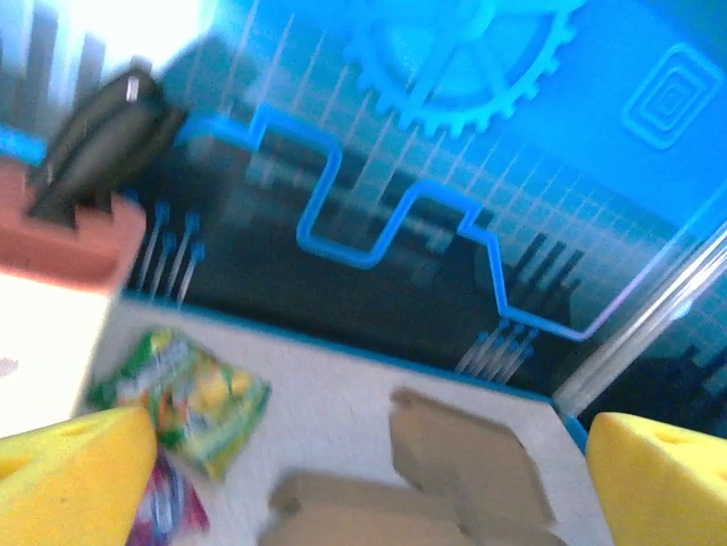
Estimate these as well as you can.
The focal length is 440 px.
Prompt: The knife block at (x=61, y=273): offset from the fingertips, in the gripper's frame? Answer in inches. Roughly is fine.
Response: It's 8 inches left, 2 inches down and 7 inches forward in the gripper's frame.

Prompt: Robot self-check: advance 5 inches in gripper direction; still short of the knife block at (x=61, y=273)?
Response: Yes.

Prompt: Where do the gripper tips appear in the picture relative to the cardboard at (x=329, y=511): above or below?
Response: The gripper tips appear above the cardboard at (x=329, y=511) in the picture.

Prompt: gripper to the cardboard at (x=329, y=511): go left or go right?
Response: Confirmed: left.

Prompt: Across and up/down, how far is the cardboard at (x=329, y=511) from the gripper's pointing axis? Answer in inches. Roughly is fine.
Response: To line the gripper up with the cardboard at (x=329, y=511) in its own frame, it should move 2 inches left and 14 inches down.

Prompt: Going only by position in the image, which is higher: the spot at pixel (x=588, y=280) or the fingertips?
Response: The spot at pixel (x=588, y=280) is higher in the image.

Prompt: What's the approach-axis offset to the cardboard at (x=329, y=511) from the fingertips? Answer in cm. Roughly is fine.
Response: Around 23 centimetres forward.

